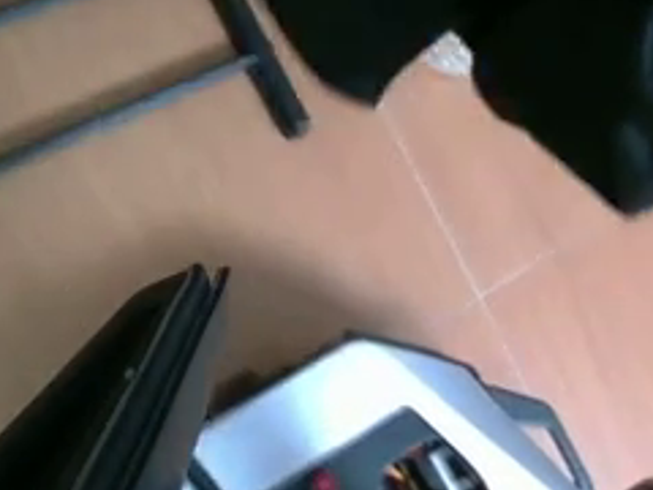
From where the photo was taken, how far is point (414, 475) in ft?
3.52

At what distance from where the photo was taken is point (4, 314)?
117.5 cm

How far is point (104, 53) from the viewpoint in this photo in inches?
49.19

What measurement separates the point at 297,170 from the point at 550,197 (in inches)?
16.18

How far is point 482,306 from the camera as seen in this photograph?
4.433ft

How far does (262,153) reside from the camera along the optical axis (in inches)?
50.77

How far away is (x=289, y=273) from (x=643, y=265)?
603 millimetres

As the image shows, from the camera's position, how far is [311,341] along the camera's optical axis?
50.06 inches

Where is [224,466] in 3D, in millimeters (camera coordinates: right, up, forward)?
(-103, -229, 936)

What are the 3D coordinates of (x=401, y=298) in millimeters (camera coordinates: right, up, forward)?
(112, -78, 1316)

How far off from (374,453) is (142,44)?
2.080ft

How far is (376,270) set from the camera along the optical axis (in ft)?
4.31

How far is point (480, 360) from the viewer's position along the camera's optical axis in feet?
4.39

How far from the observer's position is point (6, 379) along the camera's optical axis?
1164 millimetres

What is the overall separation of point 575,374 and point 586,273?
16.6cm

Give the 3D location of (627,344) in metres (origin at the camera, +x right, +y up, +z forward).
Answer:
(0.495, -0.161, 1.413)
